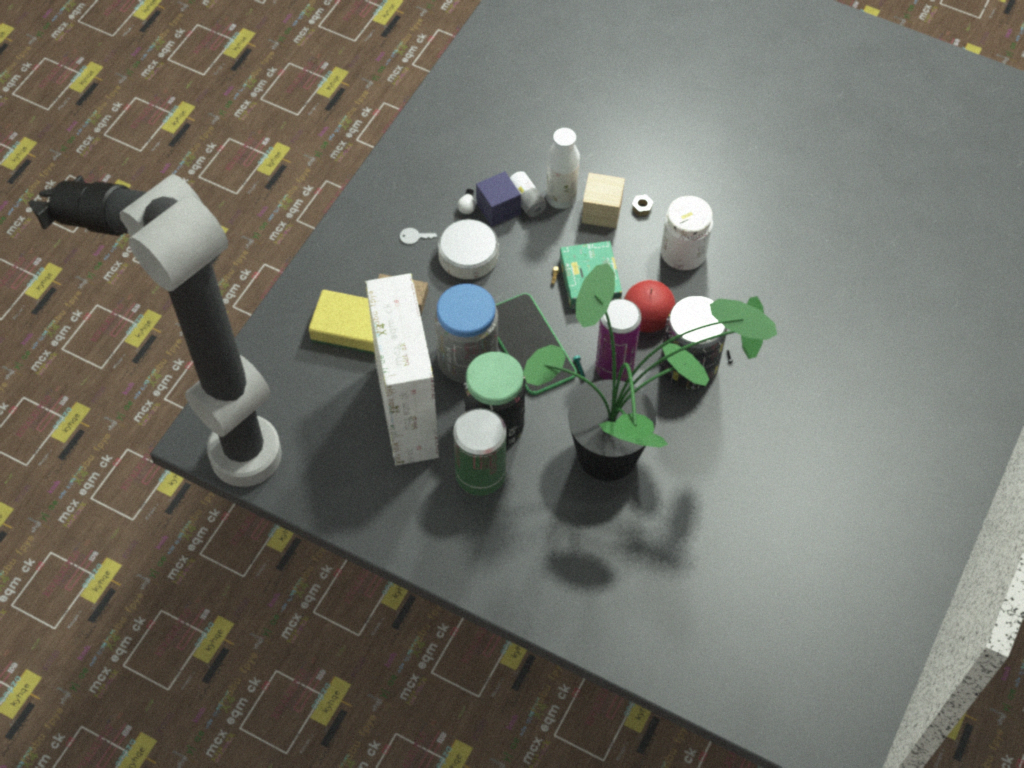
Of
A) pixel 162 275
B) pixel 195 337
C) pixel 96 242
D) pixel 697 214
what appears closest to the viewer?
pixel 162 275

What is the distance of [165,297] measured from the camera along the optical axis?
10.055ft

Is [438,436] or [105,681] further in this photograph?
[105,681]

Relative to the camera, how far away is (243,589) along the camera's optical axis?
2753 millimetres

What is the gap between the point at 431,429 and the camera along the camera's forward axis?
2.016m

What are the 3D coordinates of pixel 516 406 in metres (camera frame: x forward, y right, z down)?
(2.016, 0.006, 0.029)

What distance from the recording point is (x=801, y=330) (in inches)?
86.31

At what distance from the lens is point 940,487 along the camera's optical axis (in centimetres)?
206.9

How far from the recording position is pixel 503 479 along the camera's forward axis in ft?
6.742

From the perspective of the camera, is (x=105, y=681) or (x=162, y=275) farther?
(x=105, y=681)

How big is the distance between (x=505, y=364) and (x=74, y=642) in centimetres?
111.6

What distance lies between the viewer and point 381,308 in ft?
6.419

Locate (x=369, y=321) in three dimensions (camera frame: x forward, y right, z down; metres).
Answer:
(2.156, -0.195, -0.086)

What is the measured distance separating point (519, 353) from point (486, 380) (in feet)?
0.560

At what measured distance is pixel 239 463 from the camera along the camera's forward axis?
2.040 metres

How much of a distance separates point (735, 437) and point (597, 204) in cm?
39.6

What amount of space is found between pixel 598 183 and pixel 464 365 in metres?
0.359
